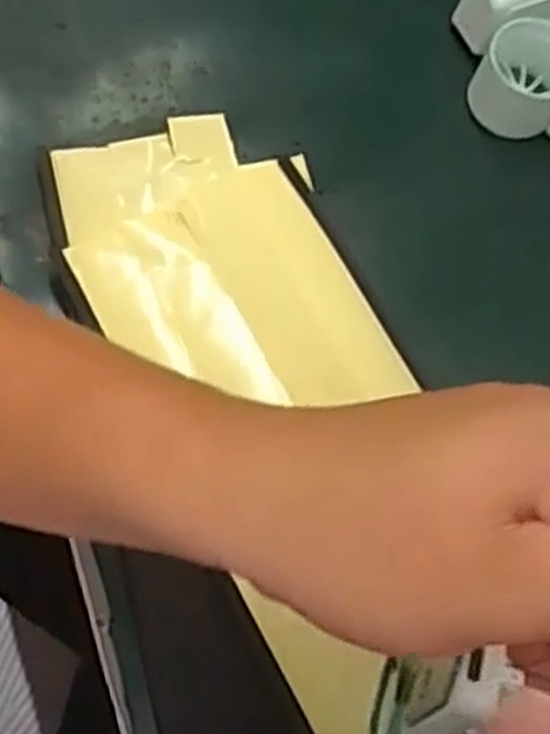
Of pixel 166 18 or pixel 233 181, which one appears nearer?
pixel 233 181

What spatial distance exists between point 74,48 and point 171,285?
132 millimetres

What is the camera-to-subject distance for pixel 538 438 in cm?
23.5

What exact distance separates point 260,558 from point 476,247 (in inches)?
10.87

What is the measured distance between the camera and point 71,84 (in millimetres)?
426

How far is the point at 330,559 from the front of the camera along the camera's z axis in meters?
0.218

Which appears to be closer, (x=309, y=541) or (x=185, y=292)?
(x=309, y=541)

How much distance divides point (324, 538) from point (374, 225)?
250 mm

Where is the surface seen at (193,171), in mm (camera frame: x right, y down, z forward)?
(-34, -80, 403)

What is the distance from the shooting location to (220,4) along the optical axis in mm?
454

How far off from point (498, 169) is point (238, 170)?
0.396 ft

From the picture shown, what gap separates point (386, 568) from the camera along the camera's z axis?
0.218 m

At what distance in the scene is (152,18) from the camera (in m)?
0.444

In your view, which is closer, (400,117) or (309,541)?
(309,541)

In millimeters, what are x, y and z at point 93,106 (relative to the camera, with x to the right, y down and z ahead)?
(-79, -114, 421)

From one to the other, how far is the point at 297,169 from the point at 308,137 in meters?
0.021

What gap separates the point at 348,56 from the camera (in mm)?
447

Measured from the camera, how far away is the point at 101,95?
425mm

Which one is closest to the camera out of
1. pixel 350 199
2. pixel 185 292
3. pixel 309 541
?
pixel 309 541

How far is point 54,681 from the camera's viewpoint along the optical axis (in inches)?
18.46

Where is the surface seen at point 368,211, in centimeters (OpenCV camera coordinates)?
(4.0, -6.9, 44.0)

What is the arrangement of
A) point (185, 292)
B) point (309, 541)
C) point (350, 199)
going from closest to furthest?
point (309, 541) < point (185, 292) < point (350, 199)

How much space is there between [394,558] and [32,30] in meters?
0.317
